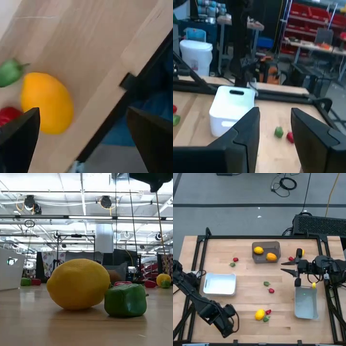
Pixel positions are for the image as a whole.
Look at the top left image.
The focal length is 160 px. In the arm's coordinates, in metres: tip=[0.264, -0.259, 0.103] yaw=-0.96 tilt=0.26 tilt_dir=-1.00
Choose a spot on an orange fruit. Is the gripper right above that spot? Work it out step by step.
Orange fruit: pixel (46, 102)
Where the gripper would land: (62, 86)
Gap right in the picture ≈ -0.020 m
Gap up in the picture ≈ -0.009 m
Picture right, in the arm's axes = (cos(yaw), sin(yaw)) = (cos(-0.96), sin(-0.96)) = (0.574, -0.819)
Picture up, in the arm's axes = (-sin(yaw), cos(yaw)) = (0.819, 0.574)
Move = gap right · picture right + gap up · picture up = -0.020 · (0.574, -0.819) + (-0.009) · (0.819, 0.574) = (-0.019, 0.011) m
New position = tip + move = (0.264, -0.259) + (-0.019, 0.011) = (0.245, -0.248) m
Length of the move = √((-0.019)² + 0.011²) = 0.022 m
Lined up (within 0.02 m)? 0.022 ≥ 0.02, so no
